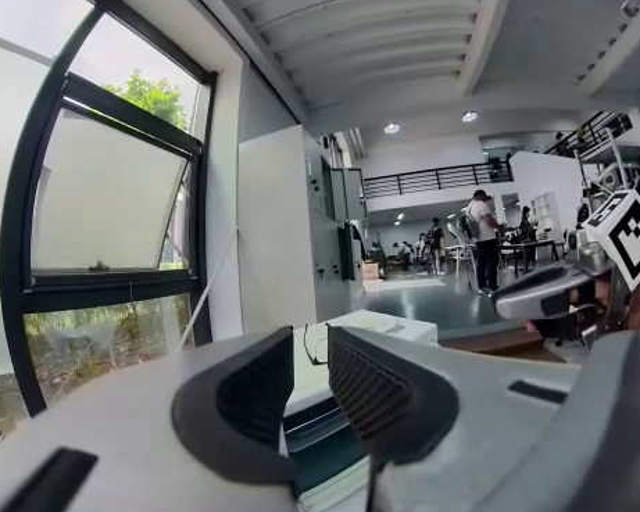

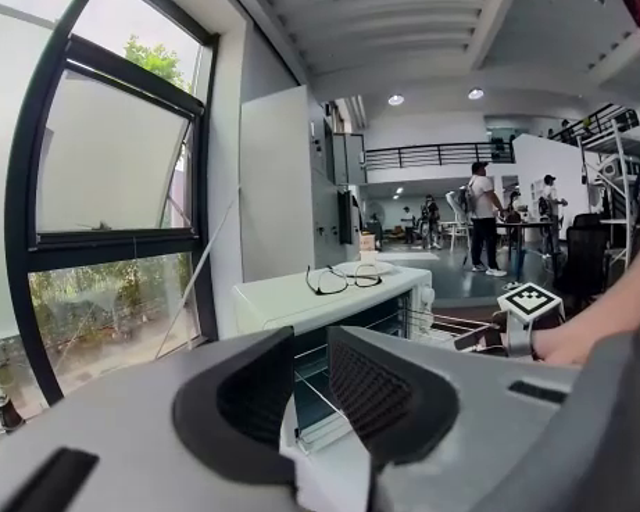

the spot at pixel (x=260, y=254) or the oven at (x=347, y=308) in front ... the oven at (x=347, y=308)
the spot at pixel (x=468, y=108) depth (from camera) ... 4.524 m
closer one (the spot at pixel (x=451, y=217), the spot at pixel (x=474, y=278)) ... the spot at pixel (x=474, y=278)
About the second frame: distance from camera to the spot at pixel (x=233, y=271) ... 1.131 m
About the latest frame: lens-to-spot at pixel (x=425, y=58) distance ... 1.490 m
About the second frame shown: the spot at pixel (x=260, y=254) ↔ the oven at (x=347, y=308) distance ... 0.806 m
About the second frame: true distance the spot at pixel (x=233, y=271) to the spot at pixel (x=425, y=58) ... 2.689 m
